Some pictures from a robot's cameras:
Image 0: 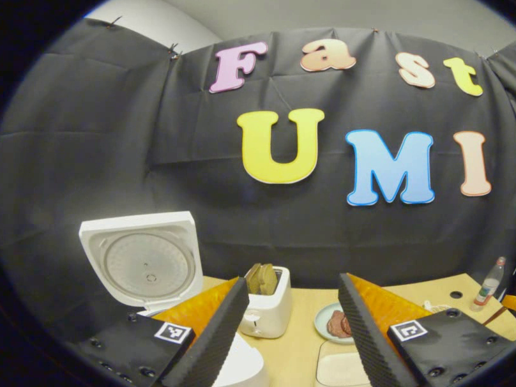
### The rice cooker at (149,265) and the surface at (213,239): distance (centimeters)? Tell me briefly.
~53.4cm

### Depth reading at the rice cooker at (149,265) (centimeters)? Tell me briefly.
Maybe 37.8cm.

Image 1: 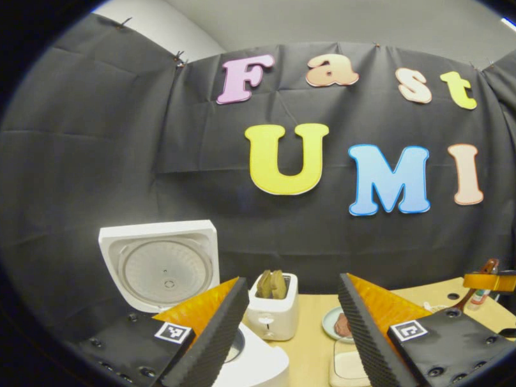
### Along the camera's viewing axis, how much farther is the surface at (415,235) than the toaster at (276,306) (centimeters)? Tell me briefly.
Just about 18.4cm.

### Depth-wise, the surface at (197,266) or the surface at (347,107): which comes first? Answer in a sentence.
That would be the surface at (197,266).

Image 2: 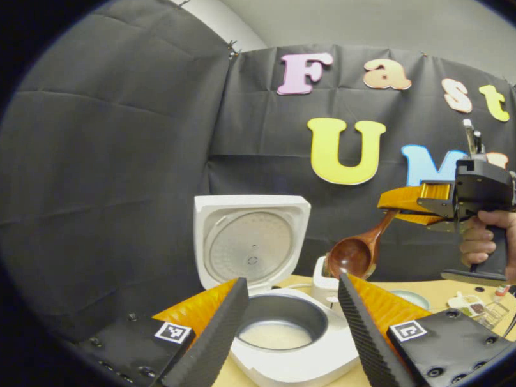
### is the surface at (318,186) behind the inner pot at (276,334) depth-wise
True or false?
True.

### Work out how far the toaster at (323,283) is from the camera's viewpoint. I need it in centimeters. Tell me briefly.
Estimated at 50.1cm.

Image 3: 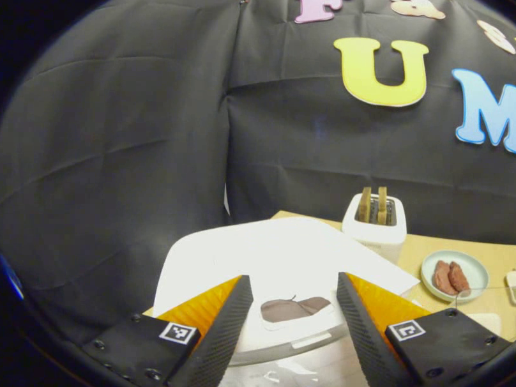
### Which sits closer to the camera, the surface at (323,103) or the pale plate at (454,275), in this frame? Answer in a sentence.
That would be the pale plate at (454,275).

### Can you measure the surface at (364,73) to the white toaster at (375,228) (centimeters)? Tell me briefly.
Just about 59.3cm.

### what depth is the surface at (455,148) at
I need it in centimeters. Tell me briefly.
About 41.1cm from the camera.

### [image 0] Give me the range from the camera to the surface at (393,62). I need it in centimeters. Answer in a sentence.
It's roughly 55.6cm from the lens.

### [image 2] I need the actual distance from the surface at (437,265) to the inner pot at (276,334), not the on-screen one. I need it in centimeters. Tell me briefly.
Somewhere around 84.0cm.

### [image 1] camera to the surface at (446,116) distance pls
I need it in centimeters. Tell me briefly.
Looks like 56.0cm.

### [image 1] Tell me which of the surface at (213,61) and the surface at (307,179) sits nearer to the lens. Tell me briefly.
Closer: the surface at (307,179)

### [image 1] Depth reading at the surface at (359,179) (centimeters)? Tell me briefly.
Somewhere near 72.7cm.

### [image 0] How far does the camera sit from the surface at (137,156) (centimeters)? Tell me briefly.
88.9cm, roughly.

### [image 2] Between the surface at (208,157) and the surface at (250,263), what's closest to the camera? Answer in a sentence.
The surface at (250,263) is nearer.

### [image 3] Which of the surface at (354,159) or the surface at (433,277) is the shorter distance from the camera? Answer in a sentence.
The surface at (433,277) is nearer.

